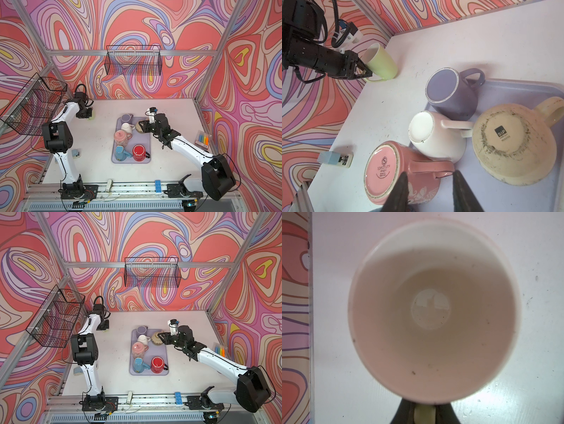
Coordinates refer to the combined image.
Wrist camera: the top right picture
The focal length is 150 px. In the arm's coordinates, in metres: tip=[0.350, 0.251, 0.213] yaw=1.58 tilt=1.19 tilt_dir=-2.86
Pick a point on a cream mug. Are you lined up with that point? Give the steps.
Cream mug: pixel (514, 144)
Going straight down, the gripper lands at: (494, 197)
Gap right in the picture ~ 0.052 m
Gap up in the picture ~ 0.042 m
Picture right, in the arm's axes = (cos(yaw), sin(yaw)) = (cos(1.58), sin(1.58)) = (-0.009, 1.000)
Picture up, in the arm's axes = (-sin(yaw), cos(yaw)) = (-1.000, -0.009)
Move = gap right * picture right + gap up * picture up = 0.052 * (-0.009, 1.000) + 0.042 * (-1.000, -0.009) = (-0.042, 0.052) m
New position = tip + move = (0.350, 0.251) + (-0.042, 0.052) = (0.308, 0.303) m
Length of the move = sqrt((-0.042)**2 + 0.052**2) = 0.067 m
Lined up (within 0.02 m)? 0.067 >= 0.02, so no
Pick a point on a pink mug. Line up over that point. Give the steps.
Pink mug: pixel (383, 175)
Going straight down, the gripper lands at: (494, 197)
Gap right in the picture ~ -0.134 m
Gap up in the picture ~ 0.025 m
Picture right, in the arm's axes = (cos(yaw), sin(yaw)) = (cos(1.58), sin(1.58)) = (-0.009, 1.000)
Picture up, in the arm's axes = (-sin(yaw), cos(yaw)) = (-1.000, -0.009)
Move = gap right * picture right + gap up * picture up = -0.134 * (-0.009, 1.000) + 0.025 * (-1.000, -0.009) = (-0.024, -0.134) m
New position = tip + move = (0.350, 0.251) + (-0.024, -0.134) = (0.326, 0.117) m
Length of the move = sqrt((-0.024)**2 + (-0.134)**2) = 0.136 m
Already lined up (within 0.02 m)? 0.136 >= 0.02, so no
